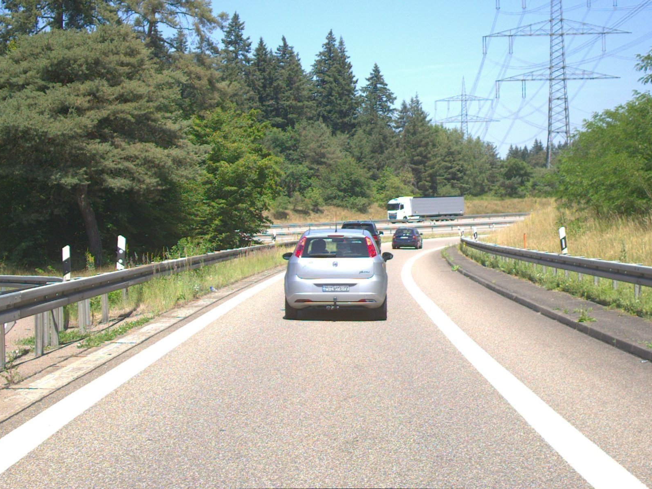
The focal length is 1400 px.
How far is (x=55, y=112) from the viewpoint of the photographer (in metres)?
48.0

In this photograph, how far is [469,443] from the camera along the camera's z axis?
9.78 meters

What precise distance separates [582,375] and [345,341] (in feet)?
15.1

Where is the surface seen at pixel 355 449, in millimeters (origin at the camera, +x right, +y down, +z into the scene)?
(199, 1383, 9499)

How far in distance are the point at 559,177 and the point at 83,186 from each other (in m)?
24.6

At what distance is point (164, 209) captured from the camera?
5271cm

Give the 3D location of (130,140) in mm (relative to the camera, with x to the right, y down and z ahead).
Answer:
(-6822, -3598, 48725)

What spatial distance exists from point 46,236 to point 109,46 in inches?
276

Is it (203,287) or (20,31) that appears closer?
(203,287)

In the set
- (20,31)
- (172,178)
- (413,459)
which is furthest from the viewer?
(20,31)

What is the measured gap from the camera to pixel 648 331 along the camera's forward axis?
18.5m

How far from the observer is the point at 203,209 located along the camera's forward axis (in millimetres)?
55257

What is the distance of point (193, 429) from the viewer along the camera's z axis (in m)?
10.3

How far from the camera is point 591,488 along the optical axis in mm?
8101

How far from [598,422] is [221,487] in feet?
12.8

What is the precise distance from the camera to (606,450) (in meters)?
9.51

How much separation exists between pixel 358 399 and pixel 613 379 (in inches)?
120

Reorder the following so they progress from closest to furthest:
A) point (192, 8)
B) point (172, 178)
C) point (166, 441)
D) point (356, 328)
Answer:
point (166, 441) → point (356, 328) → point (172, 178) → point (192, 8)

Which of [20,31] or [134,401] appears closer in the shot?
[134,401]

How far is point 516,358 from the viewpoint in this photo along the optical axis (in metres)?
16.1

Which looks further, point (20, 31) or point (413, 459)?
point (20, 31)

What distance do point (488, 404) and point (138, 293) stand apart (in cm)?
1407

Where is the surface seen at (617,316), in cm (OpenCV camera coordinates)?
(449, 111, 2145)
